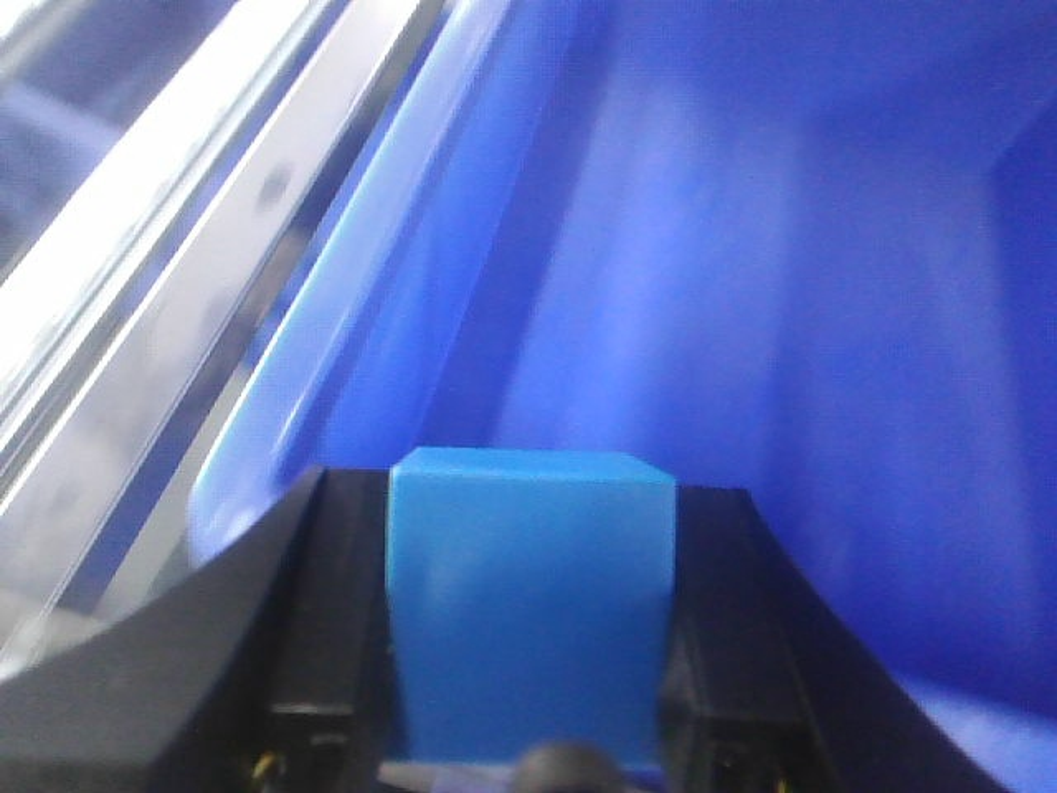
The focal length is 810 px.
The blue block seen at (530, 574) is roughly 3 centimetres across.
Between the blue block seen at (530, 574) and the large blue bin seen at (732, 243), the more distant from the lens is the large blue bin.
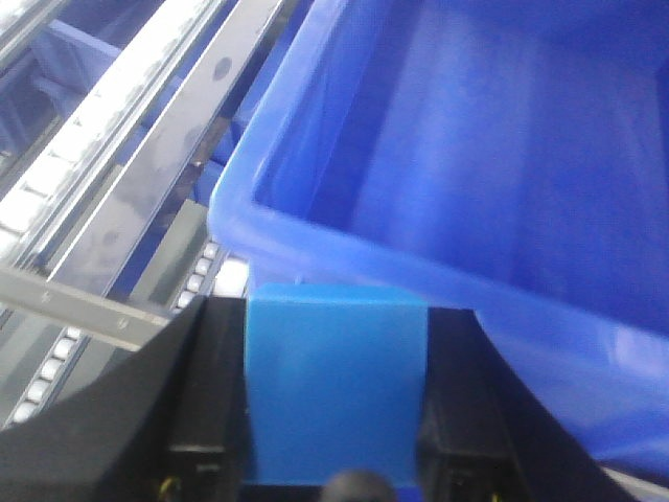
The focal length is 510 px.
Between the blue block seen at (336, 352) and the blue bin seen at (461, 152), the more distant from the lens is the blue bin.
